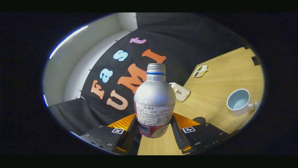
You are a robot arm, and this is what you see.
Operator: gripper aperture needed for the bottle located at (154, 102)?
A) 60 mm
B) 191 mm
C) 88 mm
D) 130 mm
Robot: A)
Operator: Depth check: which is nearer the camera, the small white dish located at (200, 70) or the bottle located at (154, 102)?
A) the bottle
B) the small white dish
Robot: A)
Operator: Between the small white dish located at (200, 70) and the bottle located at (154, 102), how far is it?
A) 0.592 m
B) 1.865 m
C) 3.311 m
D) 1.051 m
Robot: A)
